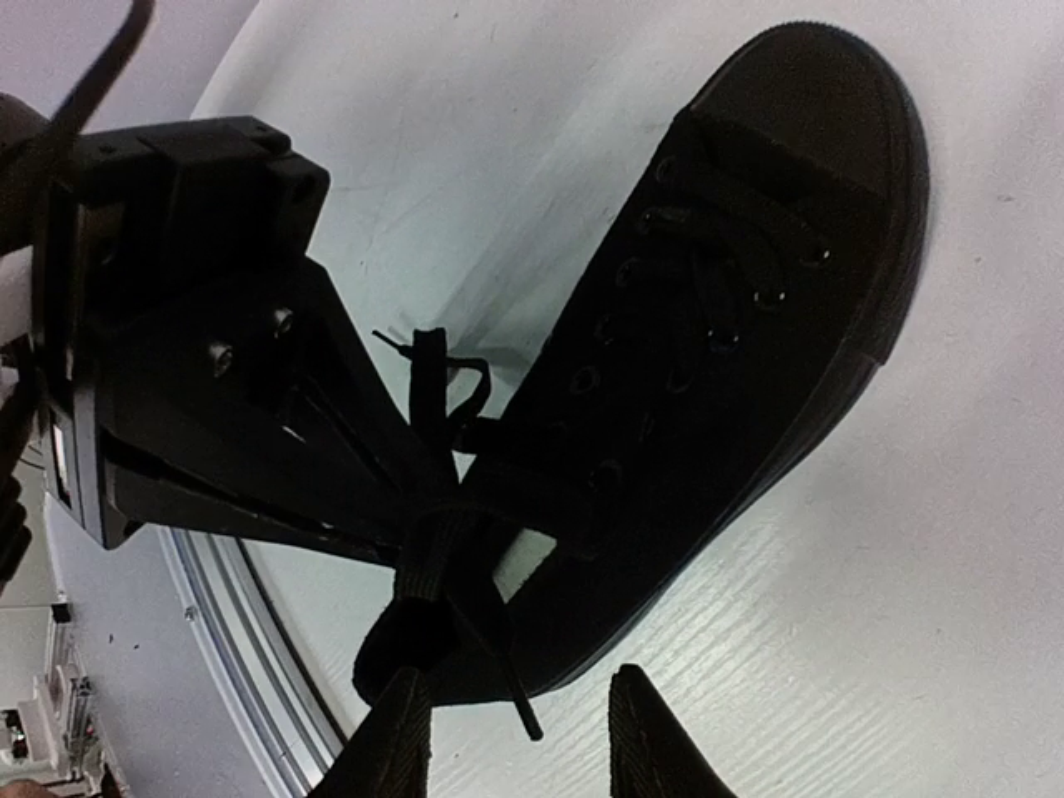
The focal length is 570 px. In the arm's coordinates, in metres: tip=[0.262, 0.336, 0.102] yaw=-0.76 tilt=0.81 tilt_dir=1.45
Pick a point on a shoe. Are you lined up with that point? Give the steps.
Shoe: at (737, 308)
Going straight down, the gripper lands at: (688, 594)
Offset right in the picture ≈ 0.029 m
Offset up in the picture ≈ 0.080 m
Picture right, in the arm's axes = (cos(yaw), sin(yaw)) = (cos(-0.76), sin(-0.76)) = (0.725, -0.689)
Picture up, in the arm's axes = (-sin(yaw), cos(yaw)) = (0.689, 0.725)
Move = offset right × picture right + offset up × picture up = 0.029 × (0.725, -0.689) + 0.080 × (0.689, 0.725) = (0.076, 0.038) m
New position = tip + move = (0.262, 0.336) + (0.076, 0.038) = (0.338, 0.374) m
Distance to move = √(0.076² + 0.038²) = 0.085 m
Lined up (within 0.02 m)? 0.085 ≥ 0.02, so no
